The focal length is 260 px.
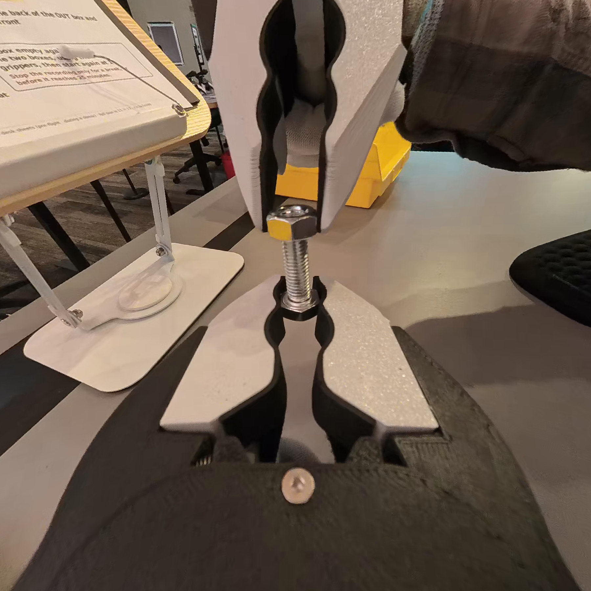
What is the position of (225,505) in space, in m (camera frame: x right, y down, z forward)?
(-0.012, 0.037, 0.046)

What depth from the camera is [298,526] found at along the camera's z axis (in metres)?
0.043

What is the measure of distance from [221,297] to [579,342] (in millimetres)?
359

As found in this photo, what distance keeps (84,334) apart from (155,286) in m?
0.089

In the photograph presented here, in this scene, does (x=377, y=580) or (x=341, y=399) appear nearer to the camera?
(x=377, y=580)

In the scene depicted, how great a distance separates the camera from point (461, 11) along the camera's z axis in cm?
16.0

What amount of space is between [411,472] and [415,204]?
48.4 cm

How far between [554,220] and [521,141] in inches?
10.73

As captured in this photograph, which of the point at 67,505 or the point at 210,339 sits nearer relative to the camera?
the point at 67,505

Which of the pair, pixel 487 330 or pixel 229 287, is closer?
pixel 487 330

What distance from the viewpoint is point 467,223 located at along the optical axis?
397 mm

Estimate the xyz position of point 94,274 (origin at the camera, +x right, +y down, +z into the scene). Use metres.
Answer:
(-0.291, -0.029, 0.389)

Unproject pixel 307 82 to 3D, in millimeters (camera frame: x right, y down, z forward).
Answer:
(6, -107, 137)

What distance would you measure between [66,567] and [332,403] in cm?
5.4

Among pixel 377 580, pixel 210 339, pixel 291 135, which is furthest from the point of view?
pixel 291 135

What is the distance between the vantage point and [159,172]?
0.951 feet

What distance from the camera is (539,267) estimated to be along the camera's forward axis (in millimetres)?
284

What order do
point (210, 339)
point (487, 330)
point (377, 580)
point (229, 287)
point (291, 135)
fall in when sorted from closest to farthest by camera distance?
point (377, 580) → point (210, 339) → point (291, 135) → point (487, 330) → point (229, 287)

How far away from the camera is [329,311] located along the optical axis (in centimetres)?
9.9

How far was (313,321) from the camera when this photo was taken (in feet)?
0.922

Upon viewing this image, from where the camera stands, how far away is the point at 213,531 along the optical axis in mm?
43

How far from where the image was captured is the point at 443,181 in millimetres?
516

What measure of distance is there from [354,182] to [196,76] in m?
2.912
